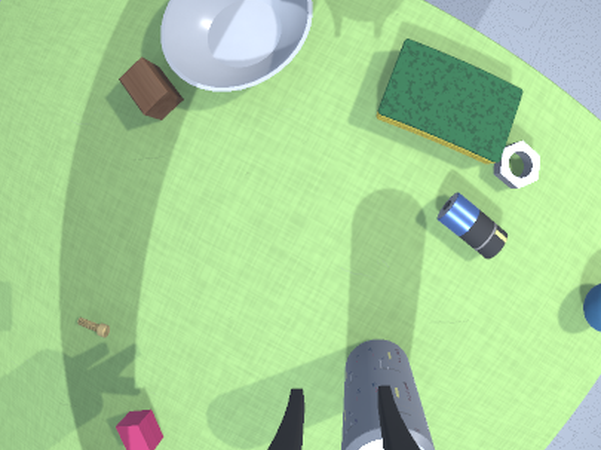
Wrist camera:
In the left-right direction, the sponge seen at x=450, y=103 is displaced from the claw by 8.0 centimetres right.
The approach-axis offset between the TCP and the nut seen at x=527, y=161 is 19.2 centimetres.
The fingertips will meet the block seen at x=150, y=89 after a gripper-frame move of 13.7 centimetres left, 10.5 centimetres up and 19.3 centimetres forward.
